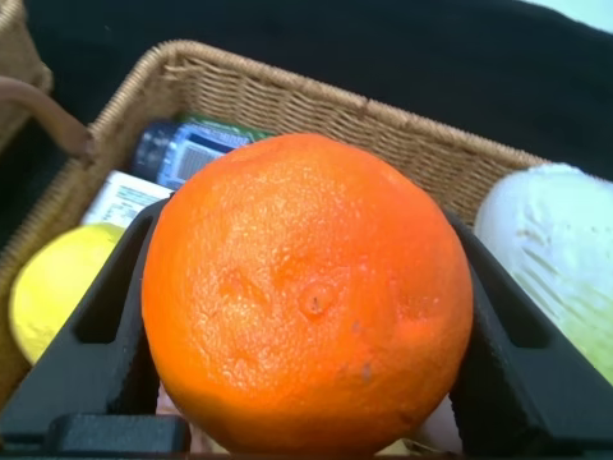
Camera-to-surface at (83,49) range?
Answer: 31.9 cm
Camera-to-surface at (28,335) range?
Answer: 15.3 cm
how far between the surface at (293,124) and the surface at (285,123)
Answer: 0.5 cm
Distance from camera to the surface at (54,109) minus distance to the surface at (208,228): what is it?
Answer: 9.9 cm
Depth reading at the surface at (285,123)?
Answer: 27.6 cm
camera to the surface at (67,373) distance pls
Answer: 7.1 cm
